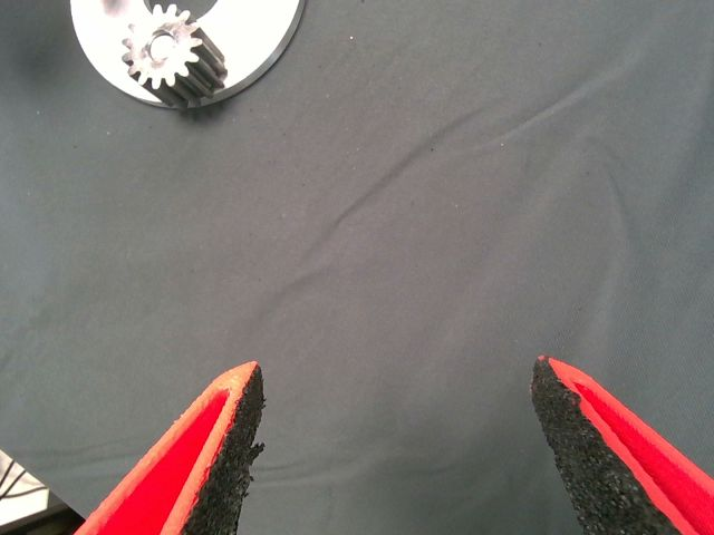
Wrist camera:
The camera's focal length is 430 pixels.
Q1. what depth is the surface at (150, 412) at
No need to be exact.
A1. approx. 23 cm

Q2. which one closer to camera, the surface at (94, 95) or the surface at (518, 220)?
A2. the surface at (518, 220)

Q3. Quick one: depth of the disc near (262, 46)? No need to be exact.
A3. approx. 22 cm

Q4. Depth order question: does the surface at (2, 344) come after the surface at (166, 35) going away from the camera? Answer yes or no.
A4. yes

